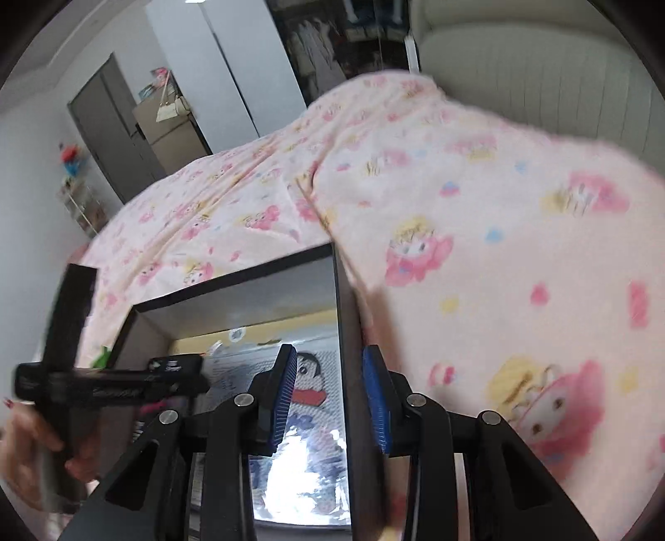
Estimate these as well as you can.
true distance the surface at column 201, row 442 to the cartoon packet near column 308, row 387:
14.8cm
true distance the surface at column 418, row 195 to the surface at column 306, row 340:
23.1cm
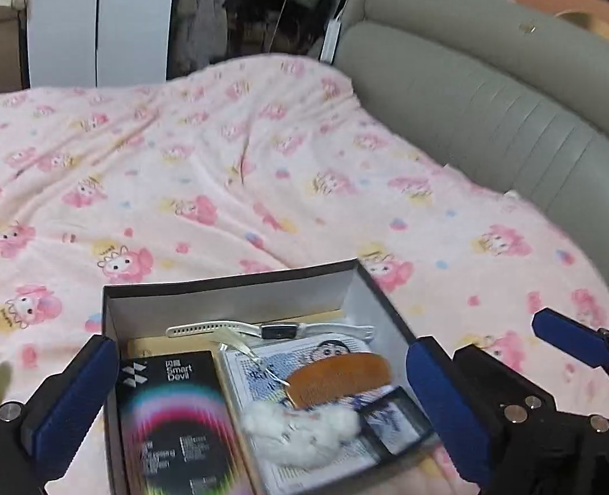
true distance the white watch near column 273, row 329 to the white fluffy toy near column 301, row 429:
14.0cm
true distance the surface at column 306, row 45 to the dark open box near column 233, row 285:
188.8cm
